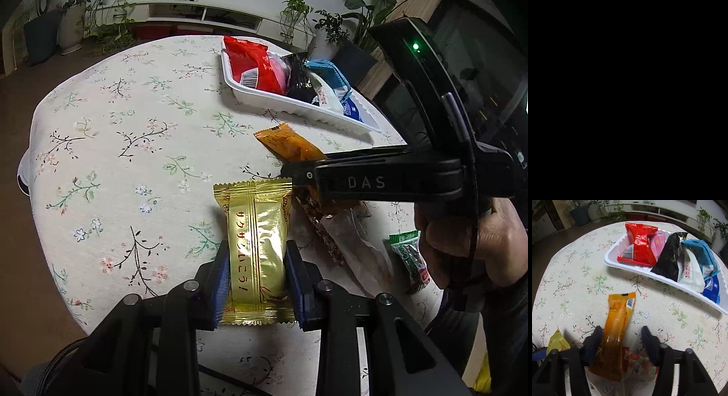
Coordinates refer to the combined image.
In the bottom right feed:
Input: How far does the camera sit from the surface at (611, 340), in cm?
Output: 10.0 cm
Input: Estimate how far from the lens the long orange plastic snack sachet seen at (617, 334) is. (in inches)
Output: 4.1 in
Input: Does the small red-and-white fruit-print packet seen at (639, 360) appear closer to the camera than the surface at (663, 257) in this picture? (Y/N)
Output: Y
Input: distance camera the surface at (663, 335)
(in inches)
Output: 4.7 in
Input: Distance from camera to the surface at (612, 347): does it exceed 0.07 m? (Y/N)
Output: Y
